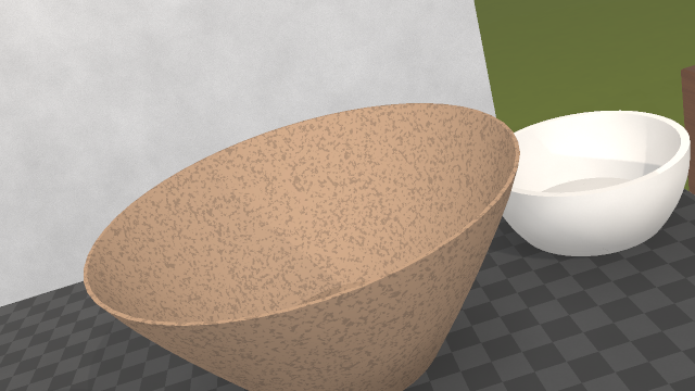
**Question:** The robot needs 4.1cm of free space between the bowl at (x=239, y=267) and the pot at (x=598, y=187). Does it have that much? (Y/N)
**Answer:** N

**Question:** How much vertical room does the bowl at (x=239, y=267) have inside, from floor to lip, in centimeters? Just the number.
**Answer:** 8.1

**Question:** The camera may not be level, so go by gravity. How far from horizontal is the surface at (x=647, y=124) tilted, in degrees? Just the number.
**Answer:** 87

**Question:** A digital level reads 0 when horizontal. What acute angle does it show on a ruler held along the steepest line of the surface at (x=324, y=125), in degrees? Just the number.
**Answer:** 67

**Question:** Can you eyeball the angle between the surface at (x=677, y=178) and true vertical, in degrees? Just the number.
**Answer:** 7

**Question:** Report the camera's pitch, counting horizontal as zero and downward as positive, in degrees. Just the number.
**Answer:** 24

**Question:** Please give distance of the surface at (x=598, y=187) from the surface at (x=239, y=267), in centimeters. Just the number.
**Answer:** 20.8

